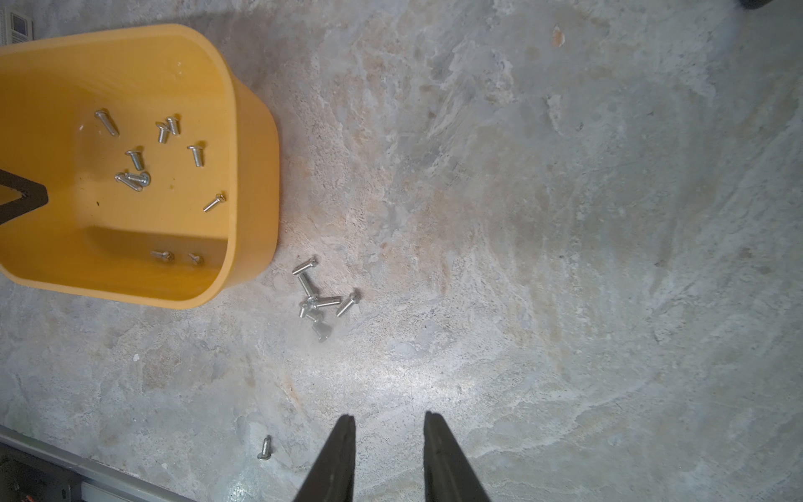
Query: What lateral and vertical jog brings the TCP onto the line toward the yellow storage box at column 256, row 173 (cm)? Digits only. Positive means right and up.
Result: -9.5, 5.4
Query: Along the tool's pointing axis, how far past the tip is the yellow storage box at column 256, row 173 (cm)? Digits only.
Result: 13.8
